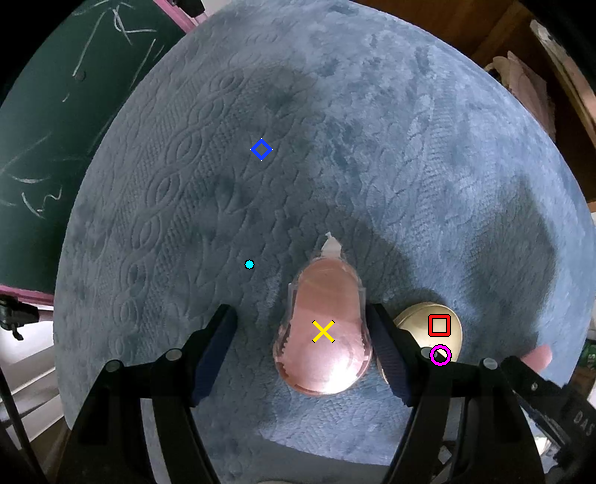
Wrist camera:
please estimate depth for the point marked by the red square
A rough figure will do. 9 cm
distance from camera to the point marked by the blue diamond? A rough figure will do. 11 cm
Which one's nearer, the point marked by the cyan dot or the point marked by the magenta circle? the point marked by the magenta circle
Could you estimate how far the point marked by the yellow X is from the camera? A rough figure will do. 10 cm
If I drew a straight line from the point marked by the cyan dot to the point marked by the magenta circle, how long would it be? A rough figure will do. 9 cm
